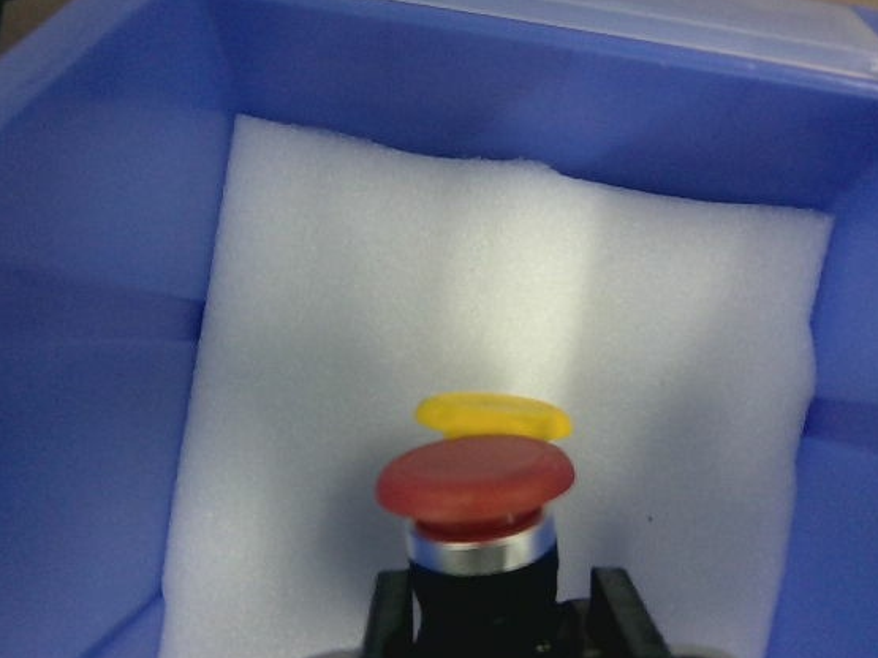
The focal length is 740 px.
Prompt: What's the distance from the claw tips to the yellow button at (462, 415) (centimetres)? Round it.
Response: 5cm

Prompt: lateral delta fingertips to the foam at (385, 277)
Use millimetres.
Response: left by 29mm

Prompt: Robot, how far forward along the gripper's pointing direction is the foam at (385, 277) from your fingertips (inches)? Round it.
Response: 2in

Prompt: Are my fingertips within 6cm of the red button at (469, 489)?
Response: yes

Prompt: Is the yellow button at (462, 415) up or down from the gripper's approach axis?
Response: up

